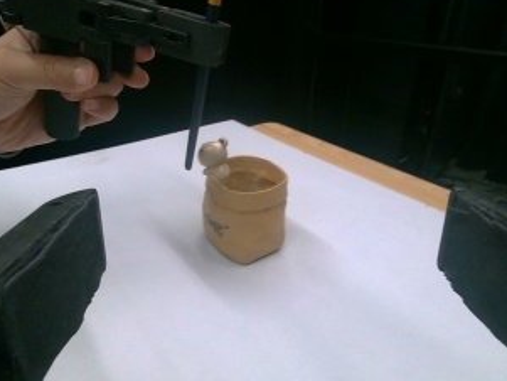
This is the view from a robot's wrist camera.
**Question:** Tell me how wide the tan pot is. Use centimeters. No need to be exact.
**Answer:** 8 centimetres

